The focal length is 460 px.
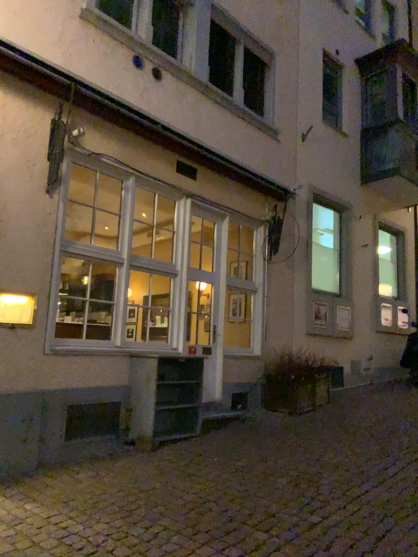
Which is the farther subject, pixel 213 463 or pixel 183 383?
pixel 183 383

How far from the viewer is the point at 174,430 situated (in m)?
4.77

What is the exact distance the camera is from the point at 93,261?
189 inches

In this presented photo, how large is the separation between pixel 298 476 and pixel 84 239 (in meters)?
3.08

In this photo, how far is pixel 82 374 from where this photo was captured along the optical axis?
4605mm

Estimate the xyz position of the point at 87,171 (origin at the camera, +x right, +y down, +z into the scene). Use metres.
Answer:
(-1.29, -1.07, 4.93)

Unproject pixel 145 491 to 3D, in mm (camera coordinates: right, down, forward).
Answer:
(-472, 1663, 3516)

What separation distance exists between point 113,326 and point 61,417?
105cm

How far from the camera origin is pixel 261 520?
10.1ft

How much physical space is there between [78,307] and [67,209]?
1007 millimetres

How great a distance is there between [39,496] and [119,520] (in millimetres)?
761

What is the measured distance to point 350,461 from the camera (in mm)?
4152

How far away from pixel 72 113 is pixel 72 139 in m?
0.26

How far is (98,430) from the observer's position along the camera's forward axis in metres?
4.64

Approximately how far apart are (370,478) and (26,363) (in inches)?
121

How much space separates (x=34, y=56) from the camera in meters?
4.37

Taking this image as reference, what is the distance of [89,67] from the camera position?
15.6 feet

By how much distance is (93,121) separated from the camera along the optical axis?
4.81 metres

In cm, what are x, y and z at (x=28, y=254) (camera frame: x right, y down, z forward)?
(-164, -16, 423)
